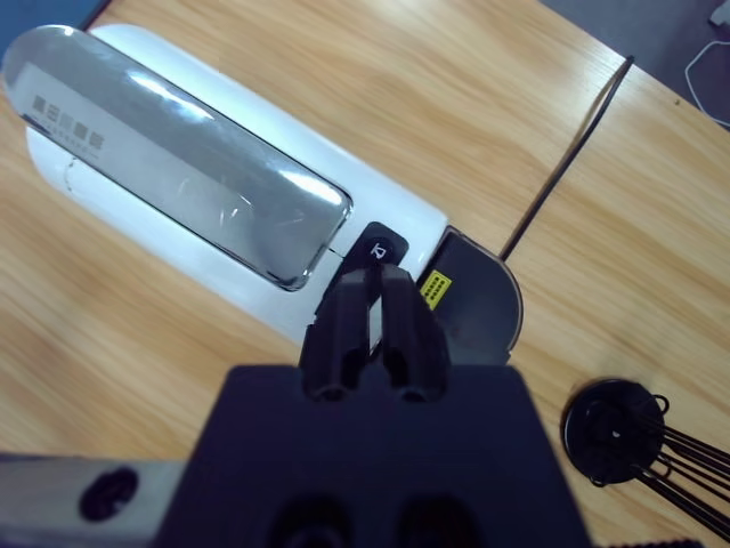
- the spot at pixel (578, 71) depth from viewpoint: 36.5 cm.
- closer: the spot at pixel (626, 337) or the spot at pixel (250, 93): The spot at pixel (250, 93).
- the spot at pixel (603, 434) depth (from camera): 35.2 cm.
